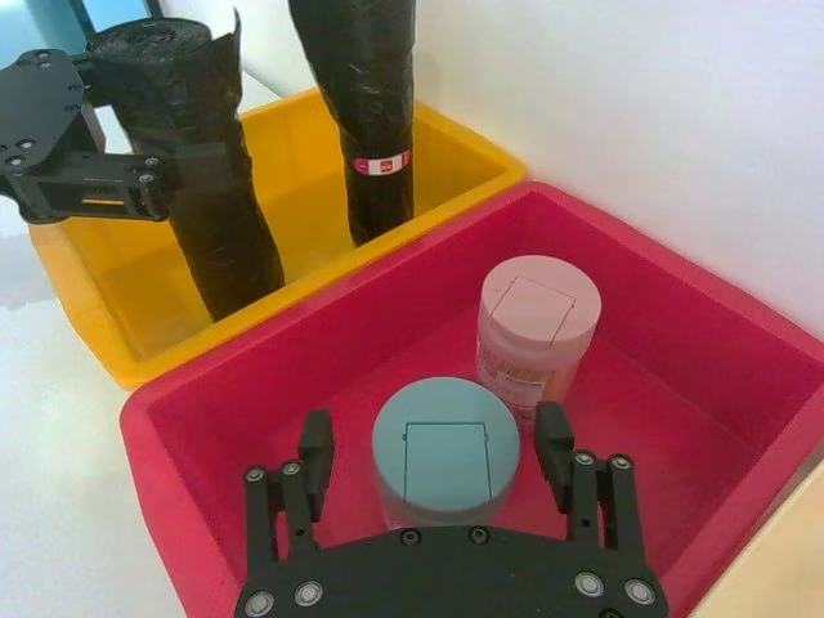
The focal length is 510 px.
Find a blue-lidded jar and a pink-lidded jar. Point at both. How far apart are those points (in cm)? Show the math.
Blue-lidded jar: pixel (446, 453), depth ≈ 16.2 cm
Pink-lidded jar: pixel (538, 317), depth ≈ 20.1 cm
Difference across the image ≈ 5.8 cm
Depth difference = 20.1 - 16.2 = 3.9 cm
Straight-line distance = √(difference across the image² + depth difference²) = √(5.8² + 3.9²) = 7.0 cm
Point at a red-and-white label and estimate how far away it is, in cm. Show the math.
Location: (380, 164)
Opposite edges: (355, 169), (409, 161)
Span in the image = √((409 - 355)² + (169 - 161)²) = 55 px
Physical span ≈ 3.2 cm
Depth = focal length · physical span / span in the image = 510 · 3.2 / 55 = 29.7 cm
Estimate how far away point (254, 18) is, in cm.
47.4
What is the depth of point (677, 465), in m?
0.241
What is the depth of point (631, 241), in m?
0.253
